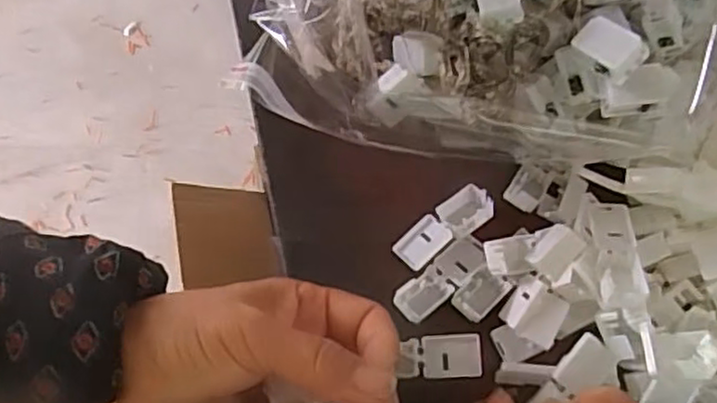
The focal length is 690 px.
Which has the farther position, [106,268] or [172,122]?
[172,122]

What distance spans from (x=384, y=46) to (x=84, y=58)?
1037mm

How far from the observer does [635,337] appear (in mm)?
329

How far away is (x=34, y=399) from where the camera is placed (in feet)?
0.846

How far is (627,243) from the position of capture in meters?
0.330

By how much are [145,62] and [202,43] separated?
10.7cm

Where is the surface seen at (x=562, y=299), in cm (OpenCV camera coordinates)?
(9.8, 4.7, 32.9)

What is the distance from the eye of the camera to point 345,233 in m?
0.362

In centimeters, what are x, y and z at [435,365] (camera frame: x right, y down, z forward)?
(3.6, 7.8, 32.5)

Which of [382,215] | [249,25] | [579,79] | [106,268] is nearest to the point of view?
[106,268]

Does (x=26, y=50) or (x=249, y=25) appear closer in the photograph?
(x=249, y=25)

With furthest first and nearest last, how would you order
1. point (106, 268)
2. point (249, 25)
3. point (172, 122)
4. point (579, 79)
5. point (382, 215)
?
point (172, 122) → point (249, 25) → point (382, 215) → point (579, 79) → point (106, 268)

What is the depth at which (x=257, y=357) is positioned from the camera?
0.845ft

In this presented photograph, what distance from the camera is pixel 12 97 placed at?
120.6cm

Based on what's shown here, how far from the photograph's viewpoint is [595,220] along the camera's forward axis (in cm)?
34.2

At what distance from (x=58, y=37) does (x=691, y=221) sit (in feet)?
3.967

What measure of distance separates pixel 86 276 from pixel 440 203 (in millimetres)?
175

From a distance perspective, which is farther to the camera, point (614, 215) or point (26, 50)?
point (26, 50)

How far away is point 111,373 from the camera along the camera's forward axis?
26.0 centimetres

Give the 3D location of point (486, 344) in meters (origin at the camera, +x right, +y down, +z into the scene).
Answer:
(0.063, 0.070, 0.338)

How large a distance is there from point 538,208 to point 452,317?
0.073 metres

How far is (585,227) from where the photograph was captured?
1.127 feet

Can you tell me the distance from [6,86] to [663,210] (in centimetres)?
118.7
